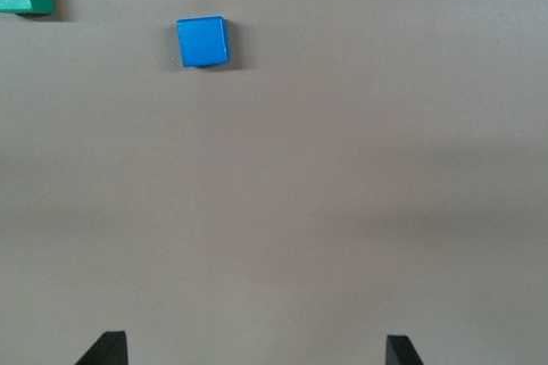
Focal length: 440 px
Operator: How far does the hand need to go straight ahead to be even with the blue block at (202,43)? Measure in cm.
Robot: 32.9 centimeters in the pointing direction.
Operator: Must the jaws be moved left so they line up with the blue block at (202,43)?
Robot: Yes
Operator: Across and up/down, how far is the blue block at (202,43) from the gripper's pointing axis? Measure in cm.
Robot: Shift 8.0 centimeters left and 17.4 centimeters up.
